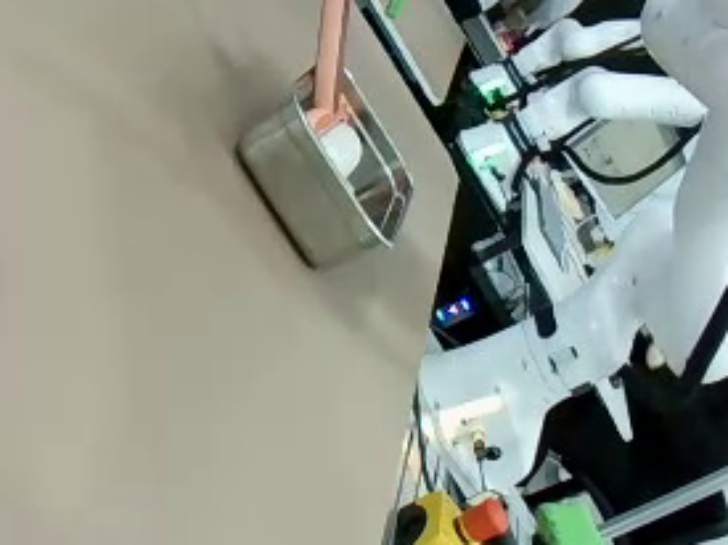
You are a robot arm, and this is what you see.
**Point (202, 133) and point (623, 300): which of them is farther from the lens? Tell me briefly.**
Point (623, 300) sits farther back.

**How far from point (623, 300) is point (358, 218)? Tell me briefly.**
About 22.6 in apart.

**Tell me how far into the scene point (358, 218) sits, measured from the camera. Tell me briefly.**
Close to 24.2 in.

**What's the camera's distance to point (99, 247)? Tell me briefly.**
16.9 in or so.

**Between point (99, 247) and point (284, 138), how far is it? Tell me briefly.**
8.0 in

